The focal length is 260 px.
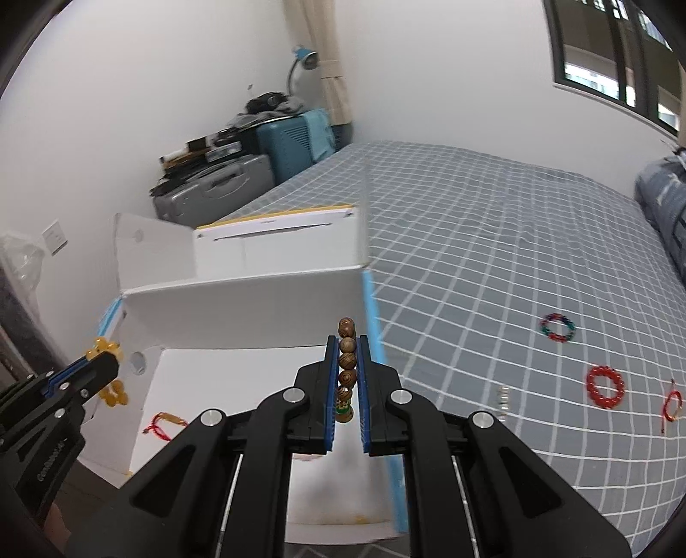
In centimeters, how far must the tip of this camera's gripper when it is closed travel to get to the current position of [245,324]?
22.1

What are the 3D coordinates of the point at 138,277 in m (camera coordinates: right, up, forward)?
(-0.320, 0.003, 0.303)

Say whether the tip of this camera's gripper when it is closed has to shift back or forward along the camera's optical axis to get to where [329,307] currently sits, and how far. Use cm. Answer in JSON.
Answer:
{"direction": "forward", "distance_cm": 16.3}

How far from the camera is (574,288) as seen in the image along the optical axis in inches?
15.00

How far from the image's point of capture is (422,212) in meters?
0.669

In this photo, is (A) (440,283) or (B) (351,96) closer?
(A) (440,283)

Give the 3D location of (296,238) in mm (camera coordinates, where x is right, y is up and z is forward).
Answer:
(-102, 78, 489)

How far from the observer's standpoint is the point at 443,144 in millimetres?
1031

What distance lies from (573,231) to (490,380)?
23.46 inches

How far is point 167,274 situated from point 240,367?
227mm

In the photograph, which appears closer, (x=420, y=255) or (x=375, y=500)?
(x=375, y=500)

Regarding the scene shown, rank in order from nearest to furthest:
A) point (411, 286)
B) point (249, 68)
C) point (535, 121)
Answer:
point (411, 286) → point (535, 121) → point (249, 68)

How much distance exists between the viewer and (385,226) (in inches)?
24.23

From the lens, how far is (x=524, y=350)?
29.7cm

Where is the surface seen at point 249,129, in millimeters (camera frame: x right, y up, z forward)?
(-415, 614, 902)

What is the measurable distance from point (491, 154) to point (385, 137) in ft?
1.705

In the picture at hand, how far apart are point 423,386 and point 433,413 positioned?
234 mm

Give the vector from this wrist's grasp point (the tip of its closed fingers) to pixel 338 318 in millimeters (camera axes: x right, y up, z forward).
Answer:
(-15, -9, 174)

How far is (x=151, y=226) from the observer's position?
34.4 cm

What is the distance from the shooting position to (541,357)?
0.281 metres

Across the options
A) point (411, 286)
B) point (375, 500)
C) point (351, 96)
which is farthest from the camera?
point (351, 96)

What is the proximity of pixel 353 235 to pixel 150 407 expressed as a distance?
0.452m

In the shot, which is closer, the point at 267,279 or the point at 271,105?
the point at 267,279

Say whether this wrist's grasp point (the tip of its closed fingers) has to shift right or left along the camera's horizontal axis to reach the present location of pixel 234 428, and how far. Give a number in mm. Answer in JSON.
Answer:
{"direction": "left", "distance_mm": 38}

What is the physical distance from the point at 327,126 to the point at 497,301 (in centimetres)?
109.3

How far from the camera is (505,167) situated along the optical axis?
2.779 ft

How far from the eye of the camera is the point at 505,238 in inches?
21.35
